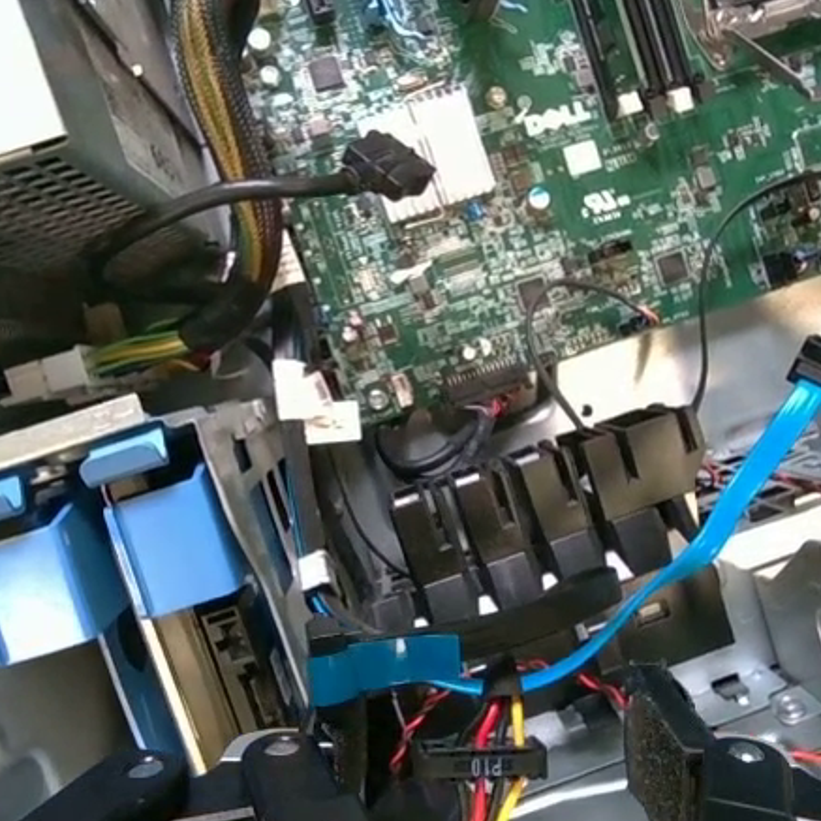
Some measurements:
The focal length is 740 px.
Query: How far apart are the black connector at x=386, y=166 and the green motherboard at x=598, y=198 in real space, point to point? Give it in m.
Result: ~0.113 m
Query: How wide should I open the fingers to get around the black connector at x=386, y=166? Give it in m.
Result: ~0.025 m
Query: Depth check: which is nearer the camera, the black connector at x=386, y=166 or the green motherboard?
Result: the black connector
